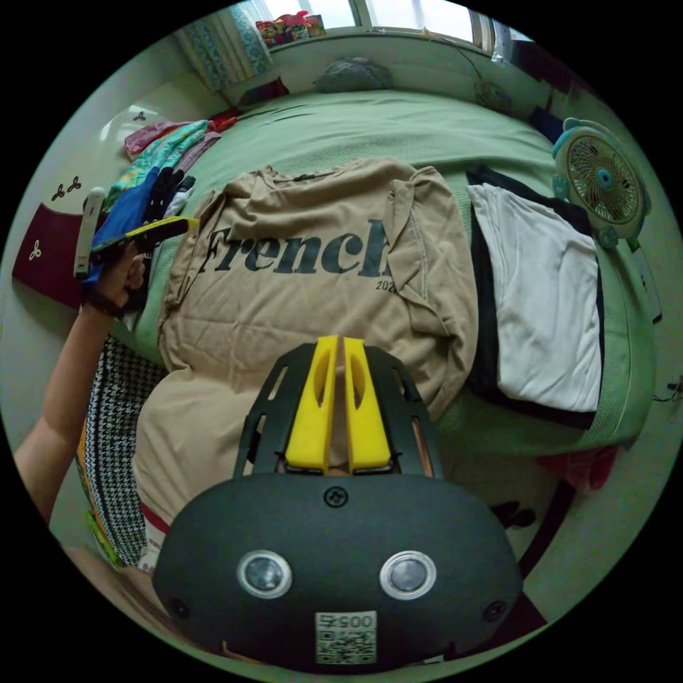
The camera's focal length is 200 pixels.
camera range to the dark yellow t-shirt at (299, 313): 0.291 meters
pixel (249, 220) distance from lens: 0.337 meters
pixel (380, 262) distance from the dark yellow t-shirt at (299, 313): 0.149 meters
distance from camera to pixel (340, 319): 0.276 meters
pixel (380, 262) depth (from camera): 0.292 meters
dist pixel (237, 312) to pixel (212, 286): 0.102 meters
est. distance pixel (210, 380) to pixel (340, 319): 0.283 meters
